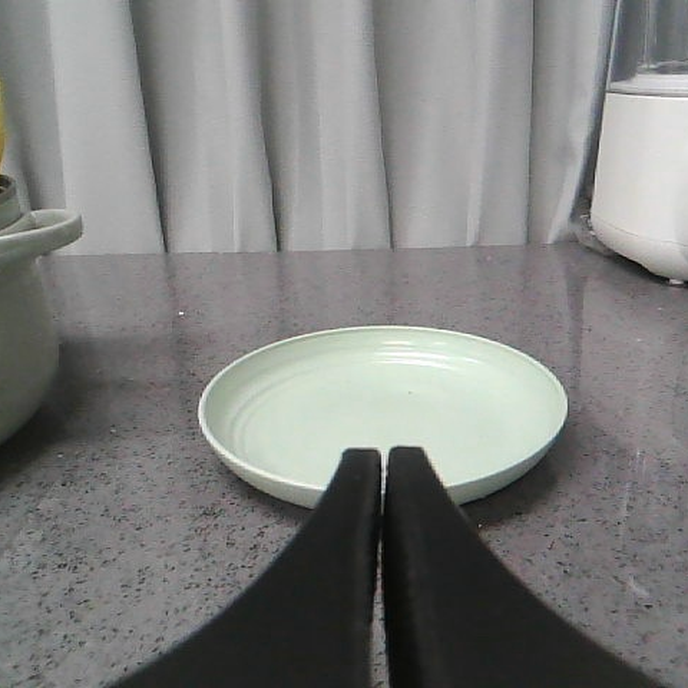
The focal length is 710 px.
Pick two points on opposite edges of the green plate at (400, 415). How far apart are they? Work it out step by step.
Physical size ~ 18.9 cm
Opposite edges: (198, 419), (568, 412)
Apparent size = sqrt((568 - 198)**2 + (419 - 412)**2) = 370 px
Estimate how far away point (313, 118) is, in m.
0.755
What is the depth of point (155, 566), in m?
0.299
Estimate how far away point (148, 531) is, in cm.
32.2
